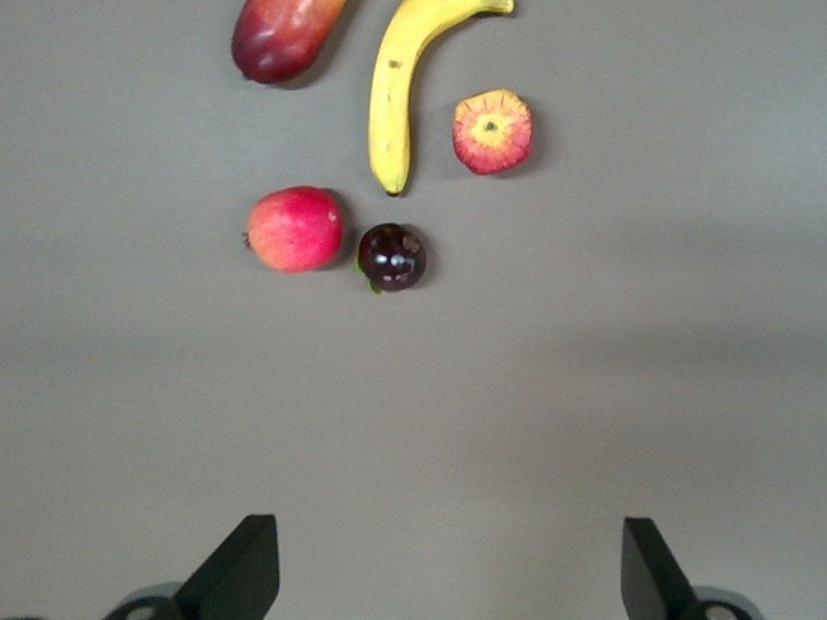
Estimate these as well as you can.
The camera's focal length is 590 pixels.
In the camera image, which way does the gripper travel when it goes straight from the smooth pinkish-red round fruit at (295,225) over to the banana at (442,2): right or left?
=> right
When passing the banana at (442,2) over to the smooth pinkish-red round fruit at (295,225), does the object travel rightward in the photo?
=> no
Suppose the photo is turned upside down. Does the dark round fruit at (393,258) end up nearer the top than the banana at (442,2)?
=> yes
